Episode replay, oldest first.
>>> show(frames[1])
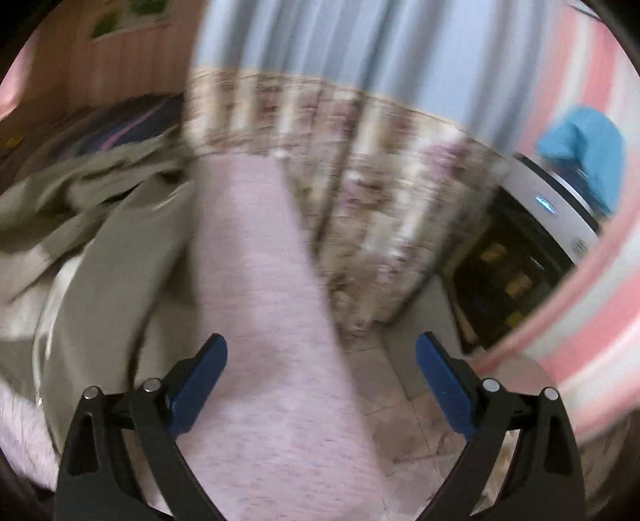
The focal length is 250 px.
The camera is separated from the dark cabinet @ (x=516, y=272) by 588 mm.
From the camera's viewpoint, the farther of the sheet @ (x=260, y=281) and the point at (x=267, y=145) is the point at (x=267, y=145).
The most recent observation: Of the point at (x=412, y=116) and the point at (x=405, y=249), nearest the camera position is the point at (x=412, y=116).
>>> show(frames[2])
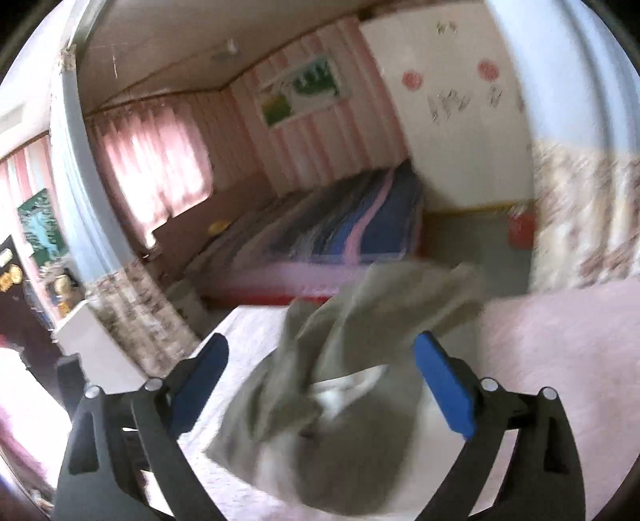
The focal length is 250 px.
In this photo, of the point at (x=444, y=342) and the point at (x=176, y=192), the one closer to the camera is the point at (x=444, y=342).
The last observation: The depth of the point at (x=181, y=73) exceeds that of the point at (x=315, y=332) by 1554 mm.
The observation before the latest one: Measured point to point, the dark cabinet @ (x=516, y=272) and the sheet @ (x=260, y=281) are 738 mm apart.
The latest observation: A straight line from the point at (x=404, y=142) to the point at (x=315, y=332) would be 2892 mm long.
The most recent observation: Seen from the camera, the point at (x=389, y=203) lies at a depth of 1629 mm.
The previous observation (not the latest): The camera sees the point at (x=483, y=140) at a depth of 540 mm.
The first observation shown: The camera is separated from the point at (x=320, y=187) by 682 mm.
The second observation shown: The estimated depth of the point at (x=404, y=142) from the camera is 2586 mm.
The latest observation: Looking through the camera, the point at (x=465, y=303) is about 276 mm away.
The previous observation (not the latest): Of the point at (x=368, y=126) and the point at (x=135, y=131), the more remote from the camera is the point at (x=135, y=131).
